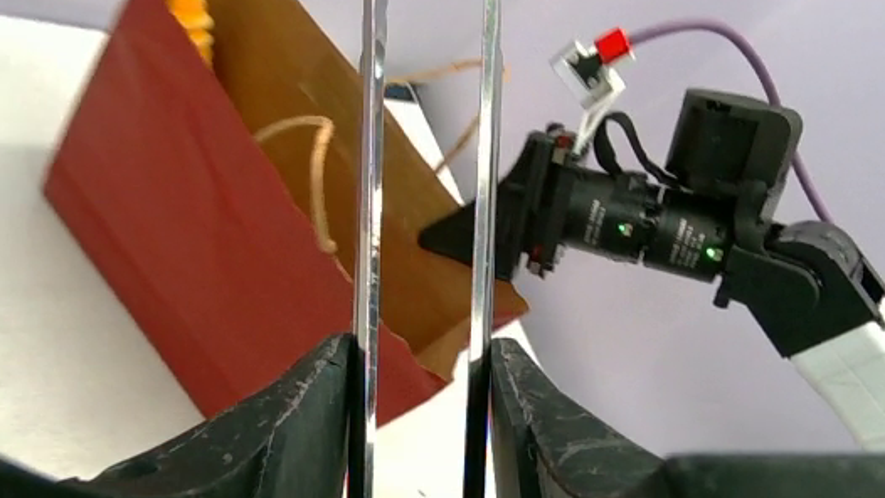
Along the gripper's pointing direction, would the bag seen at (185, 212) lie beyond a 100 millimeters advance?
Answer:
Yes.
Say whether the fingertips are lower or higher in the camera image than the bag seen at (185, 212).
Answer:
Lower.
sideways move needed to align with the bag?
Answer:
167 millimeters to the left.
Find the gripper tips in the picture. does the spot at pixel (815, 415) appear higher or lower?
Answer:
Lower.
